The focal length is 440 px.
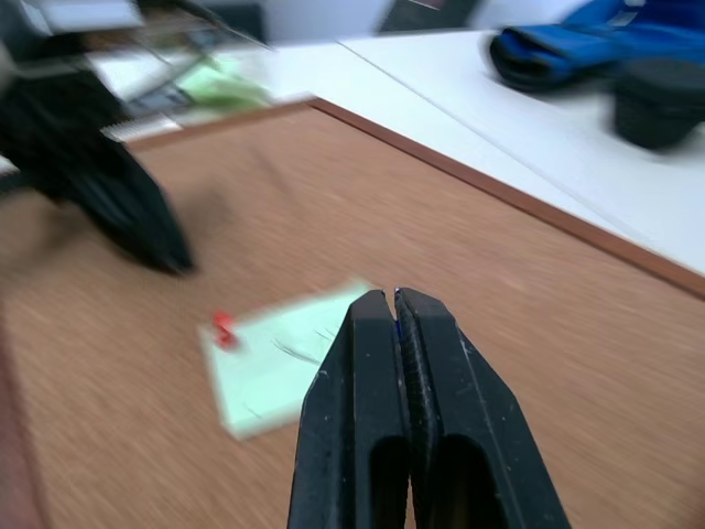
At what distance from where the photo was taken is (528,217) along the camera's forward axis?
0.264 meters

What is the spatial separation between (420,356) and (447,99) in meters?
0.439

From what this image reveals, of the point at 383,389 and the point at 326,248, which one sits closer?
the point at 383,389

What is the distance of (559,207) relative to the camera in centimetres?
29.3

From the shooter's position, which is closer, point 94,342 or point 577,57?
point 94,342

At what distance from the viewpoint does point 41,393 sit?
0.158 m

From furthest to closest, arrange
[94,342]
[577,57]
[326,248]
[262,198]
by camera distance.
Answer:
[577,57], [262,198], [326,248], [94,342]

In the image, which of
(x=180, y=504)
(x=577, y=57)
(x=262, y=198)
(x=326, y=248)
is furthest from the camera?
(x=577, y=57)

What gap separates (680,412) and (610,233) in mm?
121

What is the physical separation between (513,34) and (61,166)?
49.9cm

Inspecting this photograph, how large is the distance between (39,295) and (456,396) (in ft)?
0.683

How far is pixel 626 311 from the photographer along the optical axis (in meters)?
0.201

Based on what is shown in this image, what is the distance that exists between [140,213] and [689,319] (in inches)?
10.41

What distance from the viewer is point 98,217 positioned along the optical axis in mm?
203

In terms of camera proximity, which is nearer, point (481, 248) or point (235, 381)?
point (235, 381)

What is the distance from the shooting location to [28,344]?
0.176 m

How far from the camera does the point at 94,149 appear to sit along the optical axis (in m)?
0.203

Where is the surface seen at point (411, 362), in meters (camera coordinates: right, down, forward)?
(0.011, 0.017, 0.072)

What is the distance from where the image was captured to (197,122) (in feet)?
1.169

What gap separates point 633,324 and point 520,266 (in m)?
0.057

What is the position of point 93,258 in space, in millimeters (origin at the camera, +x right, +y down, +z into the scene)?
(-130, -2, 219)

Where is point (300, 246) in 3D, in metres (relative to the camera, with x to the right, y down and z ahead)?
(-0.025, -0.009, 0.232)

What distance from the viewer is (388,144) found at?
1.115 ft
